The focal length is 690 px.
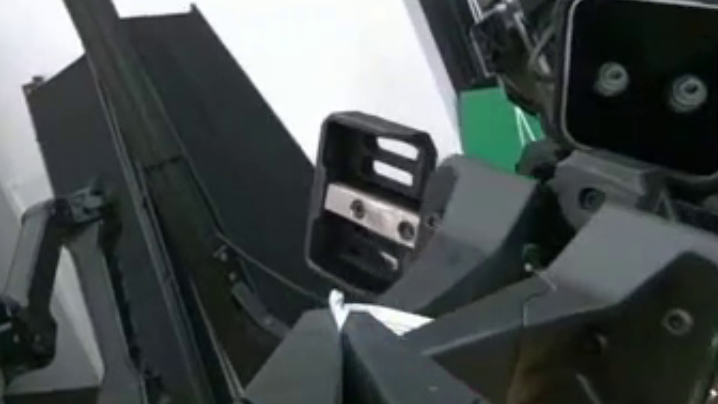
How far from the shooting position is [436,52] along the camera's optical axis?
379.7 cm

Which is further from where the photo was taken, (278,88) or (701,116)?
(278,88)

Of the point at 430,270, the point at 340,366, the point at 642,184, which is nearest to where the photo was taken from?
the point at 340,366

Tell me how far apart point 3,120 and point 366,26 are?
6.317ft

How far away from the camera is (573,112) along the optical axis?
7.75 inches

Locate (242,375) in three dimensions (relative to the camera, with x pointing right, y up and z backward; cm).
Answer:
(-11.3, -16.6, -65.0)

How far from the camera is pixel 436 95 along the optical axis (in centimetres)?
370.4

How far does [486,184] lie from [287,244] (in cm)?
303.6

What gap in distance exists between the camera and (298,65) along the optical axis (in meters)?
3.521

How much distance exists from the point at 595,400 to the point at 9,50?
3.666 meters

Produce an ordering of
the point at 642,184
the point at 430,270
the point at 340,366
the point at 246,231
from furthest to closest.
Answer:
the point at 246,231
the point at 642,184
the point at 430,270
the point at 340,366

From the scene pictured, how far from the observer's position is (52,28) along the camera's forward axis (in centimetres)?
317.2

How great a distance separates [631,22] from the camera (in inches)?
7.00

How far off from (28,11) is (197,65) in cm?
87.8

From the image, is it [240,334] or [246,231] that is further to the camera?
[246,231]

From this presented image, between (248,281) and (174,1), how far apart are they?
2.997 m

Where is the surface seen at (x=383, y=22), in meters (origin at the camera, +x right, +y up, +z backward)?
(0.114, 0.919, -3.596)

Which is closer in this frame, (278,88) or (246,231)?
(246,231)

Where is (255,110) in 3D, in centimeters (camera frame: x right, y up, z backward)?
(-52.7, 46.0, -344.0)

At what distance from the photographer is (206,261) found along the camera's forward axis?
63.9 cm

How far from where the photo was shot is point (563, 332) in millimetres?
145

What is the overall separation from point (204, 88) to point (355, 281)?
3051 millimetres

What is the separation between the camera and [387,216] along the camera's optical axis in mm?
222
